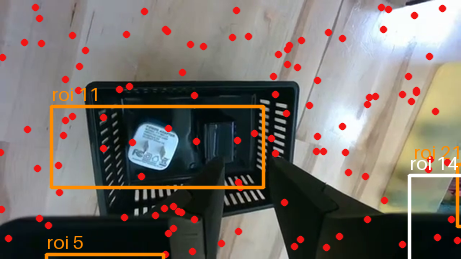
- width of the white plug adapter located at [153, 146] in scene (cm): 3.3
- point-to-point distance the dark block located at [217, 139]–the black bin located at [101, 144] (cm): 9.3
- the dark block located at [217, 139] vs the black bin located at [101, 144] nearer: black bin
